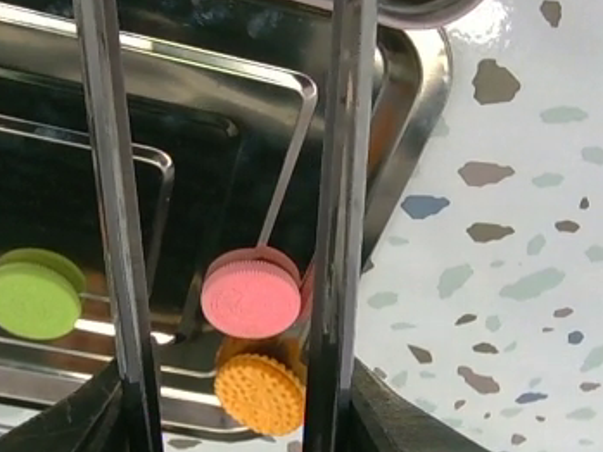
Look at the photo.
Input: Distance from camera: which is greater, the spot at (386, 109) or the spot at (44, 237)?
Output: The spot at (44, 237)
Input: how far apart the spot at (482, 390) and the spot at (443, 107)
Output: 18.1 centimetres
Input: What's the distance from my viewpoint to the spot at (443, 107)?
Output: 24.0 centimetres
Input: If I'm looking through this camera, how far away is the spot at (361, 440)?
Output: 9.4 centimetres
